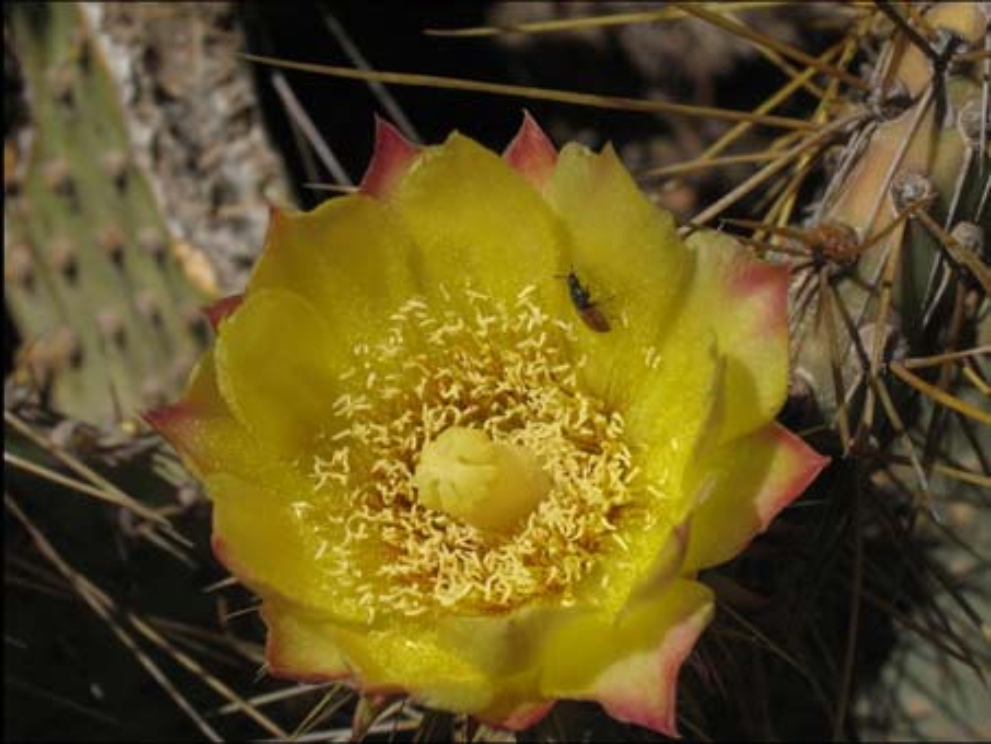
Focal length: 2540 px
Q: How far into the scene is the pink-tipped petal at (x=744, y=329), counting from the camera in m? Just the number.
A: 0.265
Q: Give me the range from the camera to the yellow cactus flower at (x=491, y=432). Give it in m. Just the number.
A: 0.302
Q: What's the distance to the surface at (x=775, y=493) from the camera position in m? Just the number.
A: 0.259
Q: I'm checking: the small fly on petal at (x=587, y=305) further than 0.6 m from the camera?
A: No.
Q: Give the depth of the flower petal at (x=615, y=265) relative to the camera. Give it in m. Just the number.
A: 0.278
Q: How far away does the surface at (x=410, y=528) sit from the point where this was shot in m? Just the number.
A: 0.295
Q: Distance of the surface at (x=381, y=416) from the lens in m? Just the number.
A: 0.301
